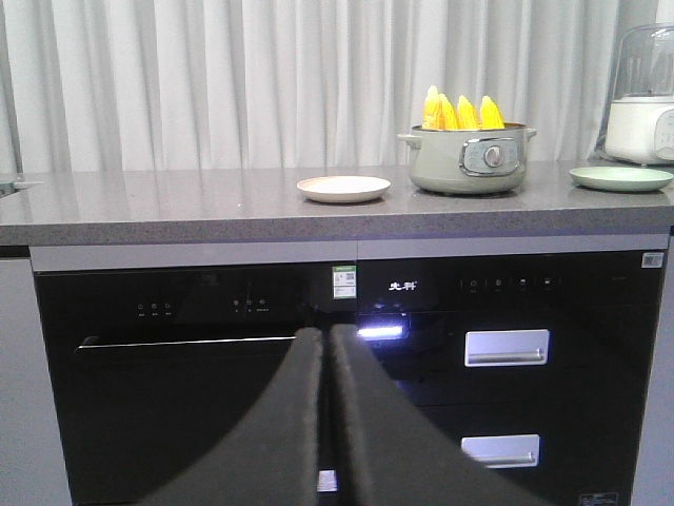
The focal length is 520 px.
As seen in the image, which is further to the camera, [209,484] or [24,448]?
[24,448]

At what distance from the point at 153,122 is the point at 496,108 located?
94.9cm

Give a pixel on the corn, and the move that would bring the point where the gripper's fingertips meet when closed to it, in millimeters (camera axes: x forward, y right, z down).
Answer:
(463,111), offset (1074, 314, -301)

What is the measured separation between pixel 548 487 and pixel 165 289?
897 millimetres

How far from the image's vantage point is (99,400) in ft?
3.30

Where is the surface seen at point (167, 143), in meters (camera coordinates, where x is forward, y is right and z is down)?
(1.522, -0.458, -0.250)

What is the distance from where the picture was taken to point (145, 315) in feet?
3.21

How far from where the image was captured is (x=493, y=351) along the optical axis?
1.03 metres

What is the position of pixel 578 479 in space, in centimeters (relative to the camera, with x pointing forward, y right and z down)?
(111.9, 53.6, 52.8)

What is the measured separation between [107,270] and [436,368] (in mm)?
650

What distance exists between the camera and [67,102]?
1.49 metres

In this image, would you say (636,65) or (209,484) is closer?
(209,484)

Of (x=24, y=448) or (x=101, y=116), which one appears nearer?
(x=24, y=448)

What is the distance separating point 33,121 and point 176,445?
102.1cm

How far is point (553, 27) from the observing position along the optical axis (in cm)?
147.7

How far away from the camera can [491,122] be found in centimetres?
114.7

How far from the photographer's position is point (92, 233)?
0.93 m

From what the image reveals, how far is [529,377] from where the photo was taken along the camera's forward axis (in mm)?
1051
